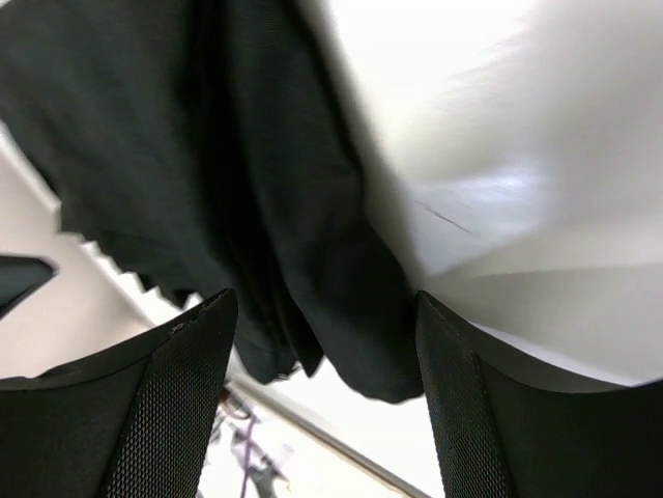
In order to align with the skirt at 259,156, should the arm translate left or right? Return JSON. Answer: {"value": "left"}
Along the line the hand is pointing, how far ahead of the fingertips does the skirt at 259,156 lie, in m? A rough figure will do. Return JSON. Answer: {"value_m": 0.02}
